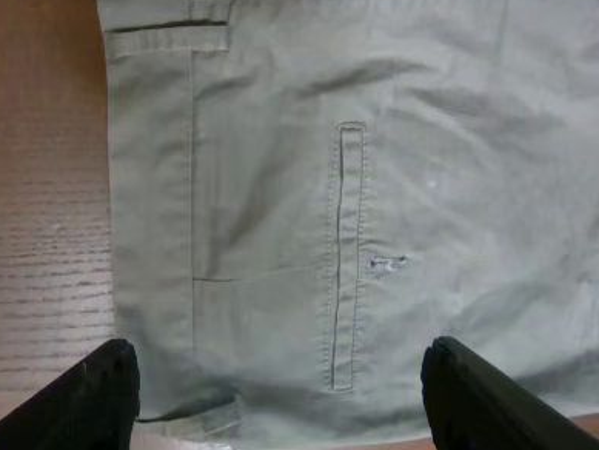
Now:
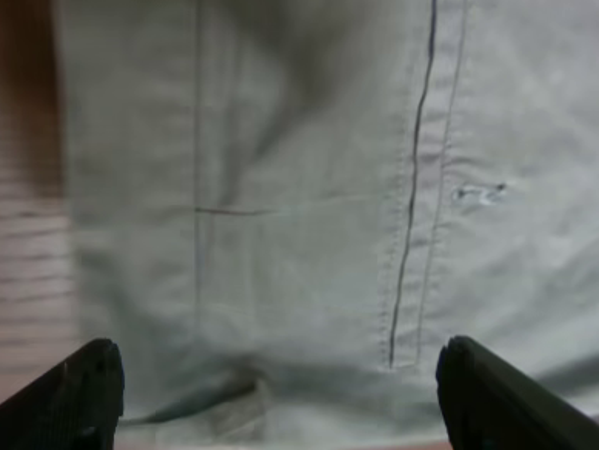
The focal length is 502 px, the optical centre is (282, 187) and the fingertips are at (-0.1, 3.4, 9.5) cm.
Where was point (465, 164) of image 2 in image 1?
[374, 243]
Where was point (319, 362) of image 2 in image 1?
[279, 384]
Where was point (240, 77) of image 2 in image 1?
[219, 196]
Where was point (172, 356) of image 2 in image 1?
[177, 376]
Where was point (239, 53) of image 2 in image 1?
[218, 181]
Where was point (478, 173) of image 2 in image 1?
[383, 249]
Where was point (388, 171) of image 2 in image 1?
[320, 250]
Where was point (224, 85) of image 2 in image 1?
[209, 200]
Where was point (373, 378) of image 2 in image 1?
[319, 396]
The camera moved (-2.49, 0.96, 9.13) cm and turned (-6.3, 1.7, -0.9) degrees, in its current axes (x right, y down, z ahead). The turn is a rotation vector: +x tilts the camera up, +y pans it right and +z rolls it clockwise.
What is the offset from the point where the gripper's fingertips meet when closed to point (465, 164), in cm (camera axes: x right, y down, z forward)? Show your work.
In image 1: (374, 243)
Lens distortion: small
Without the rotation = (374, 243) rotated by (6.3, -1.7, 0.9) degrees = (358, 189)
Shift in x = 358 - 465 = -107 px
Pixels from centre = 358 - 282 = 76 px
Depth = (focal length * move right - pixels from centre * move ahead) / shift = (502 * (-2.49) - 76 * 9.13) / (-107) = (-1249.98 - 693.88) / (-107) = -1943.86 / (-107) = 18.2 cm
Right of the camera = (x - centre x) * depth / focal length = (465 - 282) * 18.2 / 502 = 6.6 cm
Down from the camera = (y - centre y) * depth / focal length = (164 - 187) * 18.2 / 502 = -0.8 cm
From the fingertips = (right, down, depth) - fingertips = (6.6, -0.8, 18.2) - (-0.1, 3.4, 9.5) = (6.7, -4.2, 8.7) cm
Between the fingers? no
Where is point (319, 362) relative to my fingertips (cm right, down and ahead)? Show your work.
In image 1: (279, 384)
Lens distortion: small
Without the rotation = (279, 384) rotated by (6.3, -1.7, 0.9) degrees = (262, 323)
Shift in x = 262 - 319 = -57 px
Pixels from centre = 262 - 282 = -20 px
Depth = (focal length * move right - pixels from centre * move ahead) / shift = (502 * (-2.49) - (-20) * 9.13) / (-57) = (-1249.98 - (-182.6)) / (-57) = -1067.38 / (-57) = 18.7 cm
Right of the camera = (x - centre x) * depth / focal length = (319 - 282) * 18.7 / 502 = 1.4 cm
Down from the camera = (y - centre y) * depth / focal length = (362 - 187) * 18.7 / 502 = 6.5 cm
From the fingertips = (right, down, depth) - fingertips = (1.4, 6.5, 18.7) - (-0.1, 3.4, 9.5) = (1.5, 3.1, 9.2) cm
Between the fingers? no
